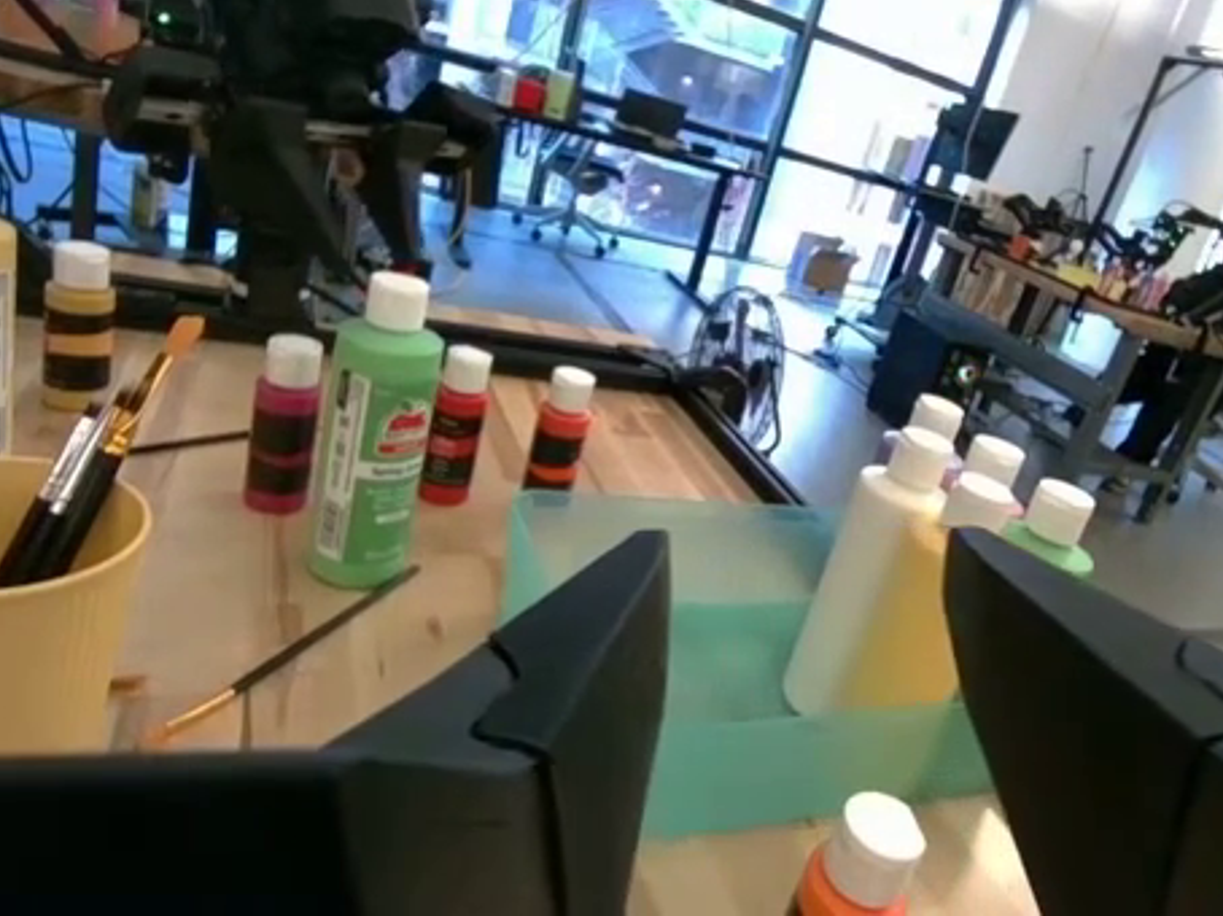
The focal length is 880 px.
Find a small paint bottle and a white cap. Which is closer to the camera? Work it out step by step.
Small paint bottle: pixel (459, 418), depth ≈ 53.8 cm
White cap: pixel (876, 844), depth ≈ 26.1 cm
Compare the depths: 26.1 < 53.8
Closer: white cap
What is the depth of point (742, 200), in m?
5.095
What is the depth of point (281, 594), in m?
0.435
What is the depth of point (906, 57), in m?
5.003
